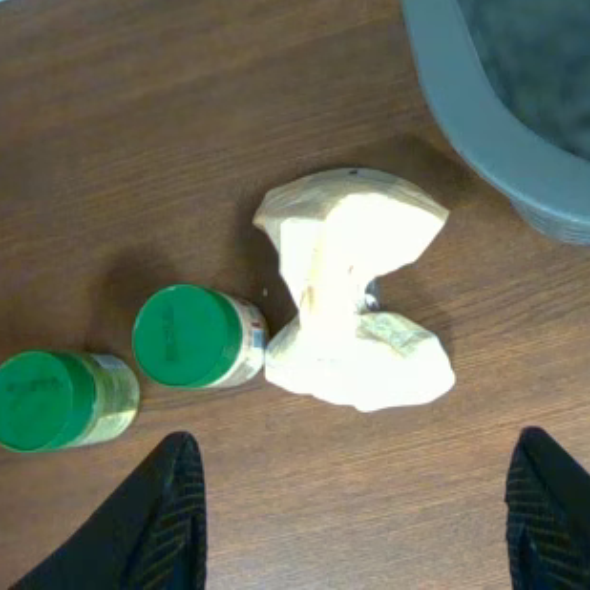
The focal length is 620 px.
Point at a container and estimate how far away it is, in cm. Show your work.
Pixel: (63, 396)
Edge pixels: (62, 352), (62, 447)
Size in pixels = 447 - 352 = 95 px
Real size ≈ 6.2 cm
Distance = focal length * real size / size in pixels = 620 * 6.2 / 95 = 40.5 cm
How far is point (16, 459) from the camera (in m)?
0.488
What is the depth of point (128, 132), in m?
0.530
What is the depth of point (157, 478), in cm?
7.0
